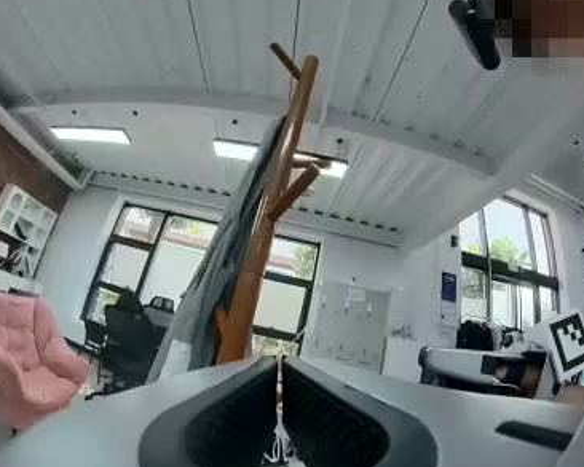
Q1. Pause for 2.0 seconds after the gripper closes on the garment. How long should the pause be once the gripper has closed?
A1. 2.0 seconds

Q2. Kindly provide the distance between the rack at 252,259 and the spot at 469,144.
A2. about 2.47m

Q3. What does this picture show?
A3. It shows a wide-angle view from a gripper facing a wooden coat stand with a grey garment on it, in a bright office-like room.

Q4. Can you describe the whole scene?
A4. A gripper with dark, textured fingers points toward a wooden coat stand with a grey garment hanging from it. Behind it is a bright room with large windows, a pale ceiling with lights, a pink armchair on the left and dark office chairs. On the right there is a desk area and part of a black-and-white square marker.

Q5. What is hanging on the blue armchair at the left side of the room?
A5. The armchair at the left is pink, not blue, and nothing can be seen hanging on it.

